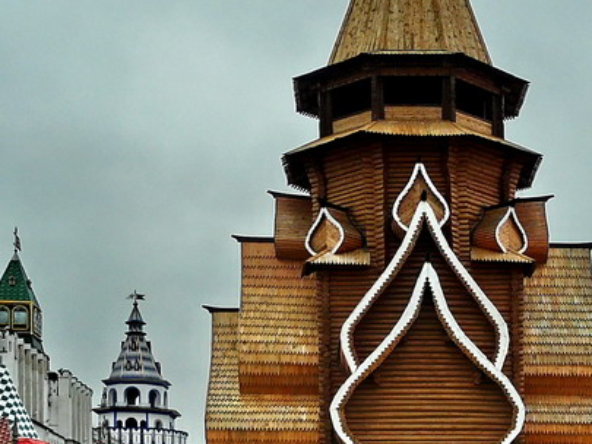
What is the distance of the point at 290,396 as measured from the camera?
34177mm

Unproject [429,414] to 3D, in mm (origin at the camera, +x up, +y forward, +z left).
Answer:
(-4628, 33190, -3198)

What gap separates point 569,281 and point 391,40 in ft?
26.2

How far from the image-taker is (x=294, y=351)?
34549 mm

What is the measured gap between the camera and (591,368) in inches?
1348

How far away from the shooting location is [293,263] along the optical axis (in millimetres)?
36909

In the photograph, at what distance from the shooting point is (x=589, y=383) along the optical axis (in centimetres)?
3418

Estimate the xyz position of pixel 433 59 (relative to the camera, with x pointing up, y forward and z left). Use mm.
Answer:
(4233, 36081, -3574)

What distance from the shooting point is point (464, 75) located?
36474 millimetres

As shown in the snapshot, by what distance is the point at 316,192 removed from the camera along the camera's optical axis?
37.2 m

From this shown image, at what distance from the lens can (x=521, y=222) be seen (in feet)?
119

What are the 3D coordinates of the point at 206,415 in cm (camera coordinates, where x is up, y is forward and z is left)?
(-469, 3375, 215)

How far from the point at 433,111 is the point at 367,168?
7.65ft

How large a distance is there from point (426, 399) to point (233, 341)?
556 centimetres

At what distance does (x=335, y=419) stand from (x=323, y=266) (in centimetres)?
410

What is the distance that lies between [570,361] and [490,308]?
263cm

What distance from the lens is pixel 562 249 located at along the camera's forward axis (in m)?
37.3

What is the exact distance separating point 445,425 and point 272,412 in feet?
13.8
